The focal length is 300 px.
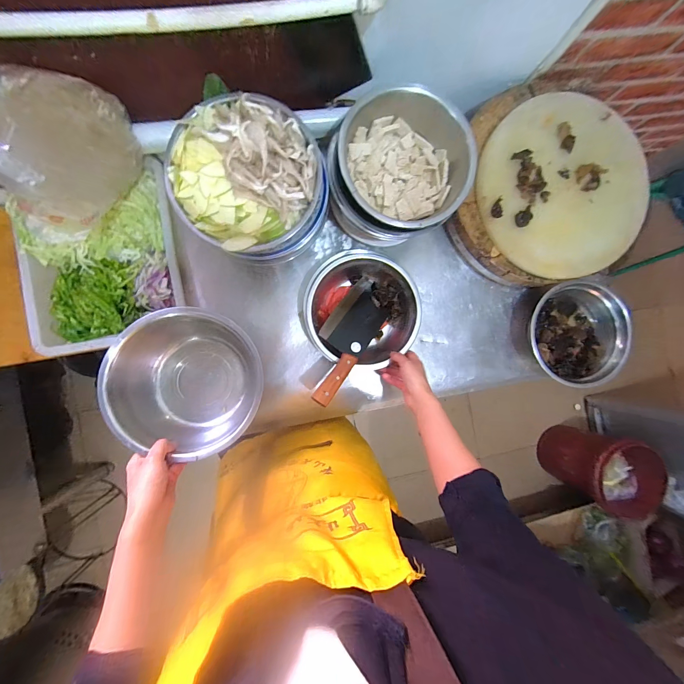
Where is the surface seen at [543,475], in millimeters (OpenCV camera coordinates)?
(1082, 717, 1611)

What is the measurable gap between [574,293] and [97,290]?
1023 mm

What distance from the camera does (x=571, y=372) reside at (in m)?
0.695

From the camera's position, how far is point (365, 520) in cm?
32.2

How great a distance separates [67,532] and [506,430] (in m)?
2.184

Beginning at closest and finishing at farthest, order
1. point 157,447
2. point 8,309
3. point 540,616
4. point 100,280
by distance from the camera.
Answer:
1. point 540,616
2. point 157,447
3. point 100,280
4. point 8,309

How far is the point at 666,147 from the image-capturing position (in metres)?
0.997

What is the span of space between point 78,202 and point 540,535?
2.205 m

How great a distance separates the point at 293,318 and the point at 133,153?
1.367ft

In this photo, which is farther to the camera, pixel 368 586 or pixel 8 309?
pixel 8 309

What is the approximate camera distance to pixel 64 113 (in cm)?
43.8

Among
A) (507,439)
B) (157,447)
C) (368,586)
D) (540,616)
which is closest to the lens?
(540,616)

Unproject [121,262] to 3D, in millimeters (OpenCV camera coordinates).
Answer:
(-451, -163, 612)

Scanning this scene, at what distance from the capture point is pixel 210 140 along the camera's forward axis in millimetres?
447

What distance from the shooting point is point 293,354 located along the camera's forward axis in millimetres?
665

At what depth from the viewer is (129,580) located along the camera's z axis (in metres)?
0.363

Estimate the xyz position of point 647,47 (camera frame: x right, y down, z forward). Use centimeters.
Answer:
(63.7, -61.4, 62.4)

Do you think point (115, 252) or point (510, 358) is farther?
point (510, 358)

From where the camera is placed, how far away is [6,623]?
2.973ft

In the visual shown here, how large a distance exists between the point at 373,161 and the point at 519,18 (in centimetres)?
39.4

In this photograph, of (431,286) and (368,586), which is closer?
(368,586)

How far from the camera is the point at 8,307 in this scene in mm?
707

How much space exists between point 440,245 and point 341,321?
1.000ft
